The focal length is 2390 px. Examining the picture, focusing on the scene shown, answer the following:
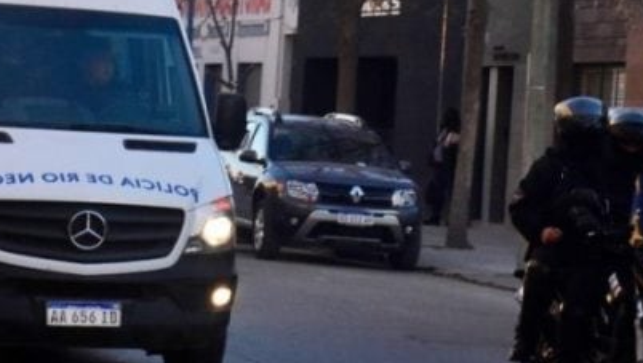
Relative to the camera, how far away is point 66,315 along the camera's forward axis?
1308cm

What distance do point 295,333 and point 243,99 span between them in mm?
3291

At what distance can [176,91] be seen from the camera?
1446 centimetres

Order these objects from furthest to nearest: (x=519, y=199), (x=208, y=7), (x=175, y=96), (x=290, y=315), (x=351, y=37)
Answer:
(x=208, y=7), (x=351, y=37), (x=290, y=315), (x=175, y=96), (x=519, y=199)

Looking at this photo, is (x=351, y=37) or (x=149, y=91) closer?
(x=149, y=91)

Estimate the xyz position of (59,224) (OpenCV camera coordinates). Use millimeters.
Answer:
(-1443, 238, 13124)

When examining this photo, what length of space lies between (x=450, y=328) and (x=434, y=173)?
2016 centimetres

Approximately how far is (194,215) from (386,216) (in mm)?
14174

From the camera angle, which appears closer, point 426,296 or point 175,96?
point 175,96

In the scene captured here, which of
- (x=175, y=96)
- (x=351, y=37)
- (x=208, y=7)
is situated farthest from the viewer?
(x=208, y=7)

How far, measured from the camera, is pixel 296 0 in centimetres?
5063

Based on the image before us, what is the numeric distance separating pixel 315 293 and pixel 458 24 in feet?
68.7

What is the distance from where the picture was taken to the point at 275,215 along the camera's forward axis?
27.4m

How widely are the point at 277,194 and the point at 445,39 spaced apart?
1629cm

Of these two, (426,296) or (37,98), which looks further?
(426,296)

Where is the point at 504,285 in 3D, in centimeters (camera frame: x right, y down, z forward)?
(203, 115, 2649)

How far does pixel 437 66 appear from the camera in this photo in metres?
43.8

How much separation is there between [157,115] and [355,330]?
189 inches

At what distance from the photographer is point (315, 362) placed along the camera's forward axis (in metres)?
15.8

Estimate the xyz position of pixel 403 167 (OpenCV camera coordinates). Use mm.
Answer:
(984, -172, 28578)

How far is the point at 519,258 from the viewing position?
29009 mm

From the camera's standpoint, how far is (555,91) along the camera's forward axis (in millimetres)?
28596

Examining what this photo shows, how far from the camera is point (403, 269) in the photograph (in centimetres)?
2864
